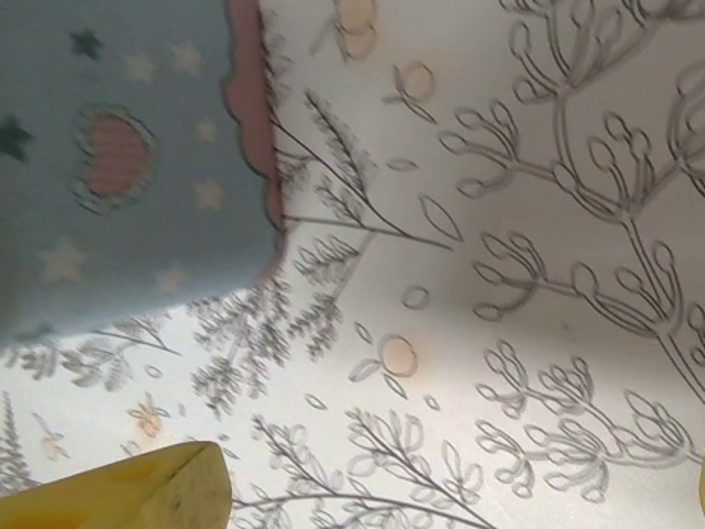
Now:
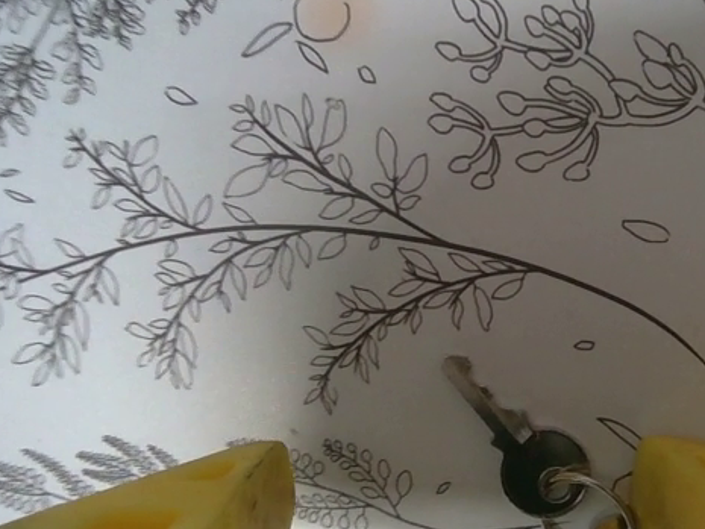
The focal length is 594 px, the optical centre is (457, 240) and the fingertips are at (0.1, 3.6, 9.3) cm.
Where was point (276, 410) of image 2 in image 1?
out of view
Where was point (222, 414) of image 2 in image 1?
out of view
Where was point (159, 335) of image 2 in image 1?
out of view
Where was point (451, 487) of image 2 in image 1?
out of view
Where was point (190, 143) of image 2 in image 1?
[324, 434]
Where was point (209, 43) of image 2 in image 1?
[329, 369]
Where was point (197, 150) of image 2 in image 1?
[329, 439]
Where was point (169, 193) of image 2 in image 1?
[314, 465]
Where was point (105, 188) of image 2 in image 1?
[277, 456]
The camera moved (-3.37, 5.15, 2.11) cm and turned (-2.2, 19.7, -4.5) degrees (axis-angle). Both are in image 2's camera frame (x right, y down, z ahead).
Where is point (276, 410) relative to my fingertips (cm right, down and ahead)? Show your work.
Same point in image 1: out of view, so can't triangulate
Depth: about 10.1 cm
Right of the camera = (x - centre x) * depth / focal length = (276 - 457) * 10.1 / 594 = -3.1 cm
Down from the camera = (y - centre y) * depth / focal length = (410 - 240) * 10.1 / 594 = 2.9 cm
From the fingertips = (right, down, depth) - fingertips = (-3.1, 2.9, 10.1) - (0.1, 3.6, 9.3) = (-3.2, -0.7, 0.8) cm
Between the fingers? maybe
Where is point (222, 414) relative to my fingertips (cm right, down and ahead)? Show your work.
Same point in image 1: out of view, so can't triangulate
Depth: about 10.3 cm
Right of the camera = (x - centre x) * depth / focal length = (222 - 457) * 10.3 / 594 = -4.1 cm
Down from the camera = (y - centre y) * depth / focal length = (414 - 240) * 10.3 / 594 = 3.0 cm
From the fingertips = (right, down, depth) - fingertips = (-4.1, 3.0, 10.3) - (0.1, 3.6, 9.3) = (-4.2, -0.6, 1.0) cm
Between the fingers? maybe
